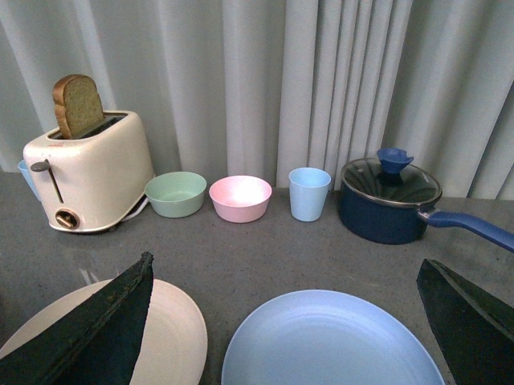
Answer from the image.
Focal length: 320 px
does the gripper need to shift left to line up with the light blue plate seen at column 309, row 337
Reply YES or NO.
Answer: NO
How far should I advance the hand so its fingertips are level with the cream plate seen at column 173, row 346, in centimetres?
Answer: around 15.5 centimetres
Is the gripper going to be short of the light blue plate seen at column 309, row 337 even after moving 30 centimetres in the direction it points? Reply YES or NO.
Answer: NO
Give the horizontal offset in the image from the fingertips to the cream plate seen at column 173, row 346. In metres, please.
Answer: left by 0.105 metres
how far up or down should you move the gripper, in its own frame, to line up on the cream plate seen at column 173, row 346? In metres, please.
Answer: down by 0.266 metres
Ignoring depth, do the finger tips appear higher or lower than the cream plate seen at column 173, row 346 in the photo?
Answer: higher
